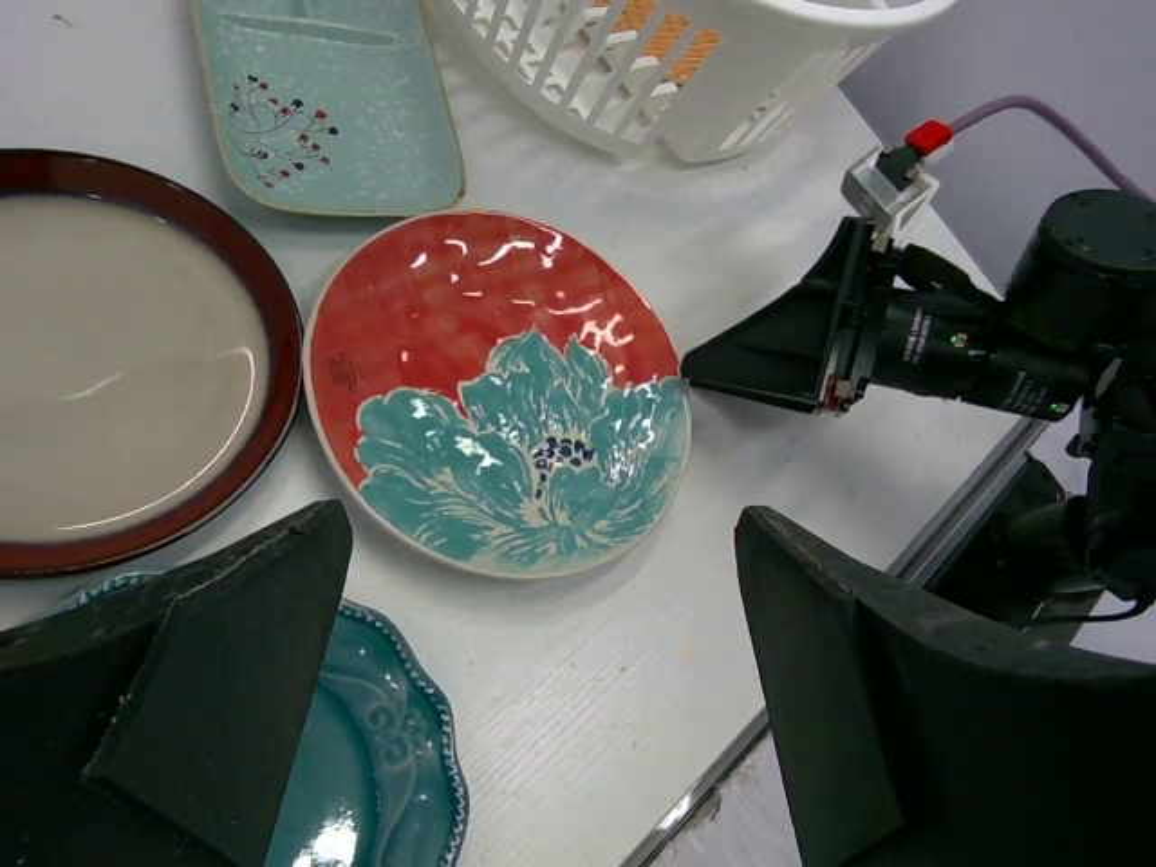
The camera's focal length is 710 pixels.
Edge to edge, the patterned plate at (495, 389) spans 0.213 m.
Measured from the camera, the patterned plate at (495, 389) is 0.394 m away.
